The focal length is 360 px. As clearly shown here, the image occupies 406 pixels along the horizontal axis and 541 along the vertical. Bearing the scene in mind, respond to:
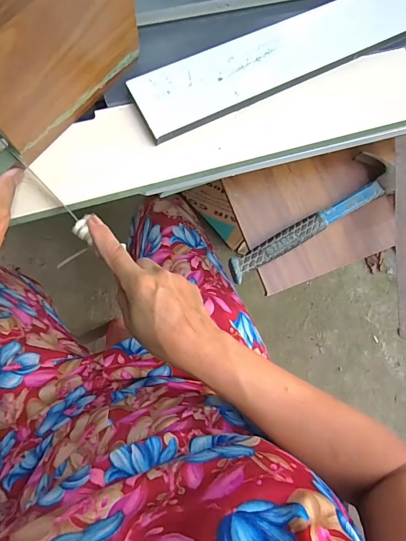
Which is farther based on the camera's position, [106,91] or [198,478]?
[106,91]

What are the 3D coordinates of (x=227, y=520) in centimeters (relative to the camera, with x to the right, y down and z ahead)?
(1.5, 15.0, 21.9)

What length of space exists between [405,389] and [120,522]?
42.82 inches

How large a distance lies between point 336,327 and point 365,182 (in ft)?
2.208

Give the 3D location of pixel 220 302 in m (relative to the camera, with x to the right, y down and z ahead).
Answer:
(0.023, 0.042, 0.481)

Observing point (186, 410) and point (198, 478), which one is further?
point (186, 410)

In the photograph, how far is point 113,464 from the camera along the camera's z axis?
30.3cm

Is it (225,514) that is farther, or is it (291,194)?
(291,194)

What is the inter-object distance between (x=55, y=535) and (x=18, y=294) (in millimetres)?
385

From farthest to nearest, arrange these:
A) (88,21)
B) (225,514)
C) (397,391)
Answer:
1. (397,391)
2. (88,21)
3. (225,514)

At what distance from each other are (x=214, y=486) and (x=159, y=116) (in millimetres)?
332

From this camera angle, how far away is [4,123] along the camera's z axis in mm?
305

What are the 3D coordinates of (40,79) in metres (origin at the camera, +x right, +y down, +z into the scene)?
(-0.133, -0.157, 0.302)

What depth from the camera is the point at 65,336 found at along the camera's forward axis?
52.6cm

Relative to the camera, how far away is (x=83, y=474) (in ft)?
0.995

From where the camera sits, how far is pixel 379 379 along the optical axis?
1.075m

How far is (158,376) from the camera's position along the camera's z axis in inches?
16.34

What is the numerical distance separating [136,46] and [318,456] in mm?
428

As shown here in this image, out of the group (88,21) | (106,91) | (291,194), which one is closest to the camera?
(88,21)

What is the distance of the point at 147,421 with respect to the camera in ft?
1.098

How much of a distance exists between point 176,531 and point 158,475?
4.4 cm

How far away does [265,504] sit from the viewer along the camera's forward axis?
226 mm

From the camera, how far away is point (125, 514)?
0.243 metres
